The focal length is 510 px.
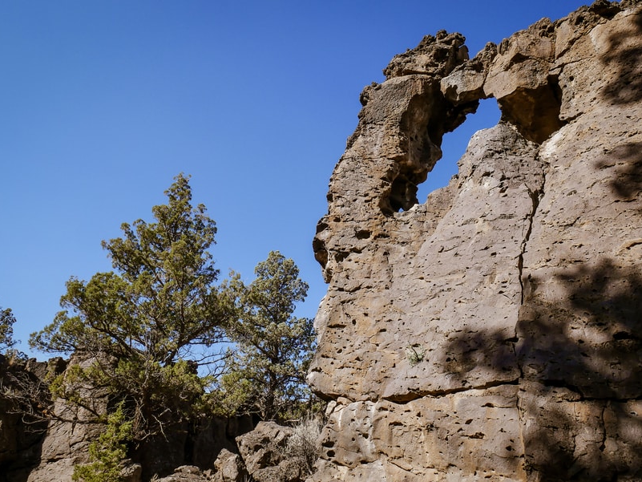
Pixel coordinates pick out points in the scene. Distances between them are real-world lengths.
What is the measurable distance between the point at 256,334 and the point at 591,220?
14.7 m

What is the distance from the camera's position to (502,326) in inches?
170

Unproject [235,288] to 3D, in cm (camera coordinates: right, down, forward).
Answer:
(-307, 170, 1830)

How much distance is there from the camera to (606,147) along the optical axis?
15.2 ft

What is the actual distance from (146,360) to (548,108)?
10.9m

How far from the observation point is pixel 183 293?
47.6 feet

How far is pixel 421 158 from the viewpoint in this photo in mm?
7198

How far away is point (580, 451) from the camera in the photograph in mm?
3370

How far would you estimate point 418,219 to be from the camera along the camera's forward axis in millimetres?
6300

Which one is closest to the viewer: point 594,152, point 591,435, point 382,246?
point 591,435

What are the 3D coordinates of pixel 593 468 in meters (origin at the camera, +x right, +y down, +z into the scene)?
(1.77, 1.48, 3.26)

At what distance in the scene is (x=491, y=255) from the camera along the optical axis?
191 inches

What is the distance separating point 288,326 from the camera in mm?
18451

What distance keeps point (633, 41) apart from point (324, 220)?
3.95 meters

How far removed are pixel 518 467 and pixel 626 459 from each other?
76cm

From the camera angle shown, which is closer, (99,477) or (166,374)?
(99,477)

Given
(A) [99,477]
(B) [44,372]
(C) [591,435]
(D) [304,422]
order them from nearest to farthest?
(C) [591,435], (A) [99,477], (D) [304,422], (B) [44,372]

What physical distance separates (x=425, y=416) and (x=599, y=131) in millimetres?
3153

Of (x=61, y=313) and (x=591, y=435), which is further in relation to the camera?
(x=61, y=313)

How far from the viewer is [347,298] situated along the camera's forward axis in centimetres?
599

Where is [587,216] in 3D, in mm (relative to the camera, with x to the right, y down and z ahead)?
(2284, -213, 4303)

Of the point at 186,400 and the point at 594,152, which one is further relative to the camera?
the point at 186,400

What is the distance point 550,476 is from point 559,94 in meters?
4.38
